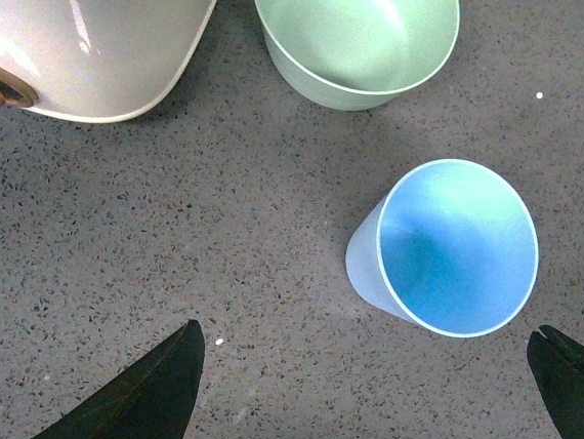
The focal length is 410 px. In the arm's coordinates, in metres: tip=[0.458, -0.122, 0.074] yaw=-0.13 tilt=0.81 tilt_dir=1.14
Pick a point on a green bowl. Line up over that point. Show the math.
Green bowl: at (359, 46)
Going straight down, the gripper lands at: (263, 345)
Error right in the image ≈ 0.049 m
Error up in the image ≈ 0.191 m
Image right, in the arm's axes = (cos(yaw), sin(yaw)) = (cos(-0.13), sin(-0.13)) = (0.992, -0.130)
Image up, in the arm's axes = (-sin(yaw), cos(yaw)) = (0.130, 0.992)
Move = error right × image right + error up × image up = 0.049 × (0.992, -0.130) + 0.191 × (0.130, 0.992) = (0.073, 0.183) m
Target = tip + move = (0.458, -0.122) + (0.073, 0.183) = (0.531, 0.061) m
Distance to move = √(0.073² + 0.183²) = 0.197 m
Already lined up (within 0.02 m)? 0.197 ≥ 0.02, so no
